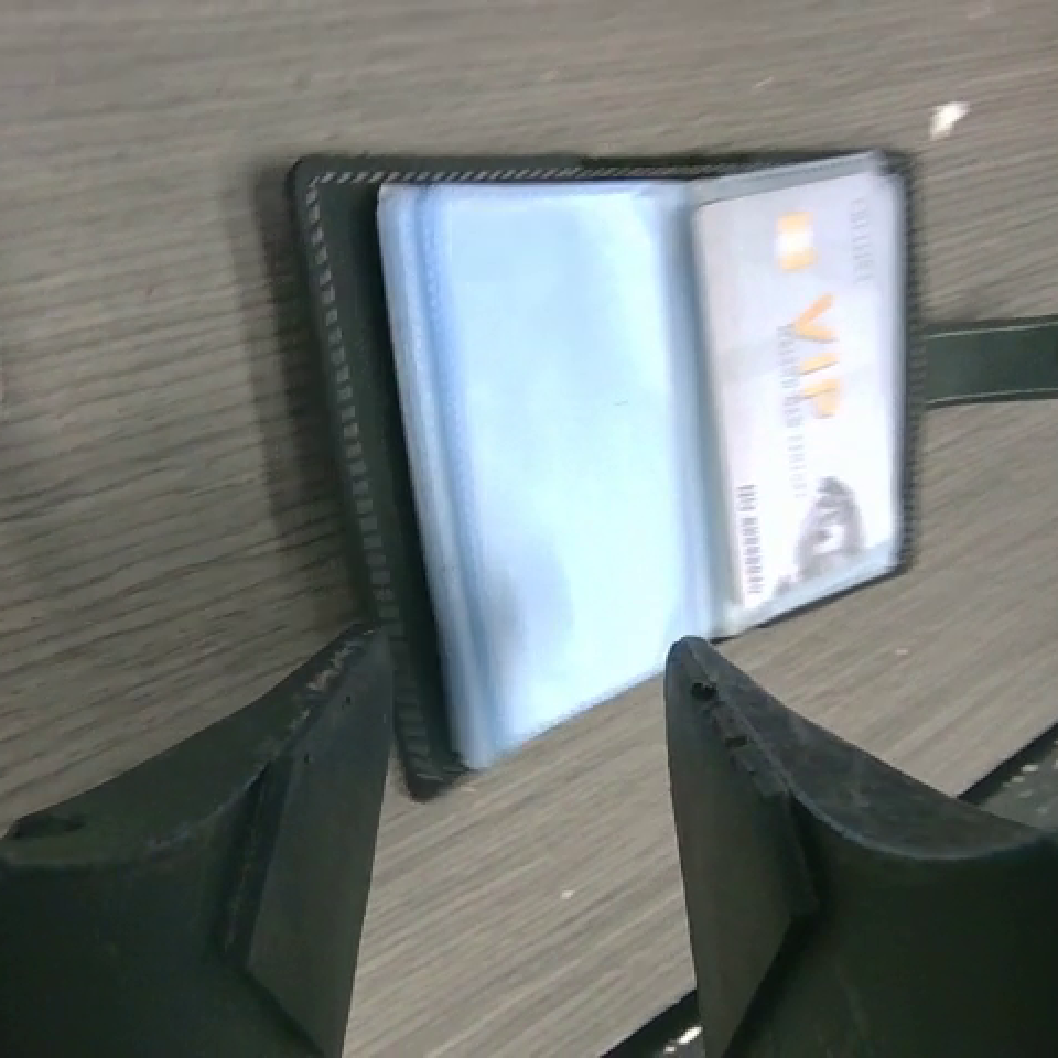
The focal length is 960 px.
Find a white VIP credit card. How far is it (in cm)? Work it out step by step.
Pixel: (796, 225)
Opposite edges: (794, 168), (832, 594)
Apparent span = sqrt((832 - 794)^2 + (594 - 168)^2) = 428 px
True span ≈ 9.6 cm
Depth = focal length * true span / apparent span = 960 * 9.6 / 428 = 21.5 cm
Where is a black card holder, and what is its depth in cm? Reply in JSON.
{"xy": [1043, 358], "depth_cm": 23.8}
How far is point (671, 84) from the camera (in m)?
0.185
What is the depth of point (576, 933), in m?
0.211
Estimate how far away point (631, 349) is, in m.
0.179
